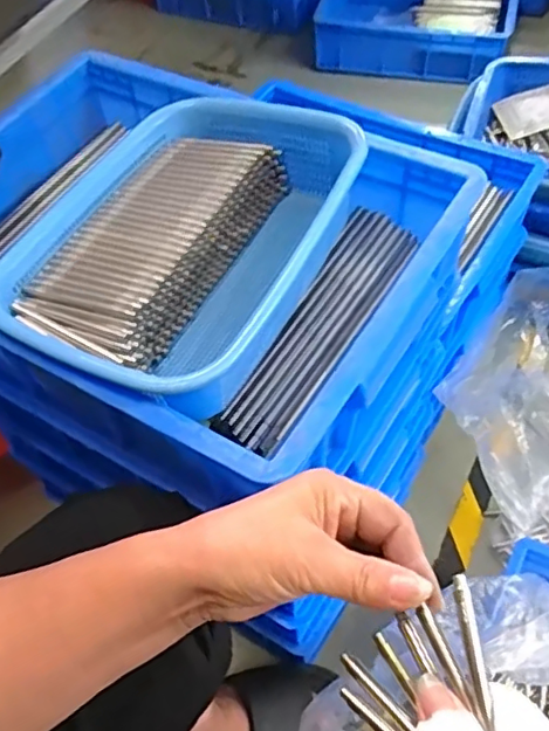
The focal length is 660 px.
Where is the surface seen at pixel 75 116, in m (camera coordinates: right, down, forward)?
(-0.196, -0.241, 0.661)

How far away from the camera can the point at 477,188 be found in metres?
0.507

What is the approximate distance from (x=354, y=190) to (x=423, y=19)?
44.93 inches

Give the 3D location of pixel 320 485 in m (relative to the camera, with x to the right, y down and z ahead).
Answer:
(0.022, 0.060, 0.318)

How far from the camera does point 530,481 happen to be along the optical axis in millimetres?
867

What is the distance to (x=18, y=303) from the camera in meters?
0.464

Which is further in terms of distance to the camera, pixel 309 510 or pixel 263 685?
pixel 263 685

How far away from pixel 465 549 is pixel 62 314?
2.007 ft

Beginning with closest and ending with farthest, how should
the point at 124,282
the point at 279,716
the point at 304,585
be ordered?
the point at 304,585, the point at 124,282, the point at 279,716

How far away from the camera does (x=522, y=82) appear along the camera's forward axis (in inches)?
40.07

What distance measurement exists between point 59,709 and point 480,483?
701mm

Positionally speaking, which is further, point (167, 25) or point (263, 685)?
point (167, 25)

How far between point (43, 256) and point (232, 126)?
207mm

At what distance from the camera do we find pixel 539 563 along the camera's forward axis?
0.723 meters

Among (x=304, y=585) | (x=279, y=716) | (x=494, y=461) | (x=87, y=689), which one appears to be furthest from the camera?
(x=494, y=461)

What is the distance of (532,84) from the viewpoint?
1017 mm

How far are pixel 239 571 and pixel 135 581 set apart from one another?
0.173 feet

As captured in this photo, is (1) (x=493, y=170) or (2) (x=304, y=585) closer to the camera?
(2) (x=304, y=585)

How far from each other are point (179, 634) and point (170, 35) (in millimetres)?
1598

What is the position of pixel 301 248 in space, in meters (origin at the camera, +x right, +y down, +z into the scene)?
(0.017, -0.076, 0.449)

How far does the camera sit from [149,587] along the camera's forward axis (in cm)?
30.4

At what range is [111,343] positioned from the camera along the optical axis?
45.1 cm

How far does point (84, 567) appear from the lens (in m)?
0.320
